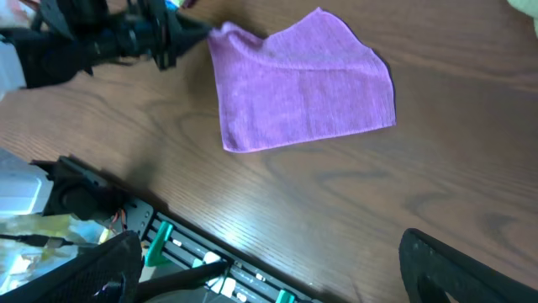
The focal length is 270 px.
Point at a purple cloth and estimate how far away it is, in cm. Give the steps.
Pixel: (305, 92)
Opposite edges: (217, 90), (384, 64)
Size in the image = sqrt((384 - 217)^2 + (90 - 64)^2) = 169 px
Physical size ≈ 30.6 cm
Distance from the camera = focal length * physical size / size in the image = 270 * 30.6 / 169 = 48.9 cm
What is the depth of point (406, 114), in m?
0.422
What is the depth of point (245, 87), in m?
0.519
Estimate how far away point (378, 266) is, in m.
0.382
